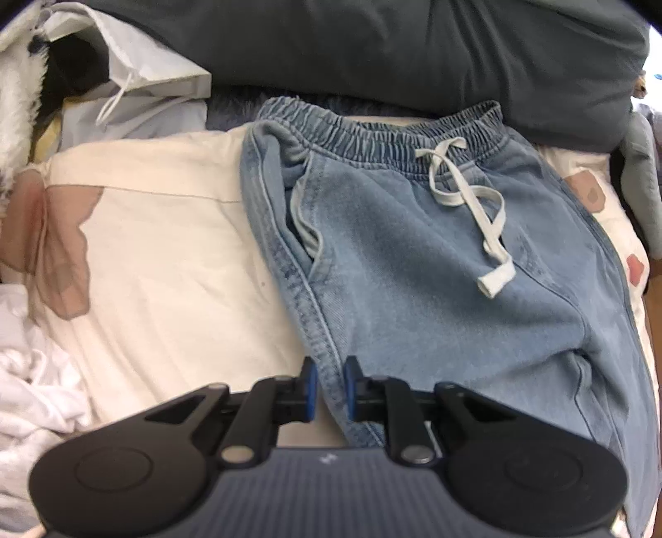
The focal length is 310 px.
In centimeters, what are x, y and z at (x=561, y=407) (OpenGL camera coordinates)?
(22.6, -11.1, -21.7)

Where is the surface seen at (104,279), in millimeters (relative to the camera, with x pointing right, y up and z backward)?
(-133, 7, -147)

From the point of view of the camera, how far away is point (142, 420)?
6.6 centimetres

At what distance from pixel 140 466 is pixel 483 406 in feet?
0.302

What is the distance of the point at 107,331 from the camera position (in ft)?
0.472

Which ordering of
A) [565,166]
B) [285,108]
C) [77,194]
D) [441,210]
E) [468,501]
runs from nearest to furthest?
[468,501]
[77,194]
[285,108]
[441,210]
[565,166]

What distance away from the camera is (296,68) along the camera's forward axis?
216 millimetres

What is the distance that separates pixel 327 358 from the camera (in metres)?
0.147

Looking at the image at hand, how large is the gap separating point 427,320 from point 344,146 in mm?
141

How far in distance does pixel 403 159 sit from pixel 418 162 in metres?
0.016

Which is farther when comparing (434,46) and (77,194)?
(434,46)

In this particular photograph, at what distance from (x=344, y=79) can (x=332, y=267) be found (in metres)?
0.203

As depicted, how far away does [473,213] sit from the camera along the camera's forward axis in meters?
0.239

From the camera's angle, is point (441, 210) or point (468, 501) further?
point (441, 210)

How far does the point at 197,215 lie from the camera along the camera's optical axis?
7.31 inches

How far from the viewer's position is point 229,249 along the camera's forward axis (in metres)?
0.189

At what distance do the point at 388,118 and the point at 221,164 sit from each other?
194 mm

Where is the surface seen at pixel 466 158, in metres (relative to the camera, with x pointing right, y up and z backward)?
(0.141, 0.135, -0.266)

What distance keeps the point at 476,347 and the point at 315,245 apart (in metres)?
0.132

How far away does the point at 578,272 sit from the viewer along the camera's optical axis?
0.267 meters

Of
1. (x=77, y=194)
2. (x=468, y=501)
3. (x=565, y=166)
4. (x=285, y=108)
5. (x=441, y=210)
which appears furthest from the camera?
(x=565, y=166)

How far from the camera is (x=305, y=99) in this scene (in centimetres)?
26.4
